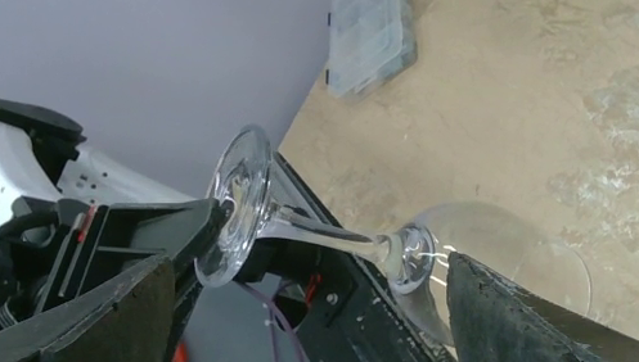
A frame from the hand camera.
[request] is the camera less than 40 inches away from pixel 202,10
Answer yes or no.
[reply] Yes
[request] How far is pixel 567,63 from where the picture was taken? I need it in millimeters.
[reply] 532 millimeters
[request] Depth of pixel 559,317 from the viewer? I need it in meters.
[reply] 0.10 meters
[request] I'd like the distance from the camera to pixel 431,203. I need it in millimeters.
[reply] 619 millimeters
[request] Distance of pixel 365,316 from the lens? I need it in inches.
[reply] 25 inches
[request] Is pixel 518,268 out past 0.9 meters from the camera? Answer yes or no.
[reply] No
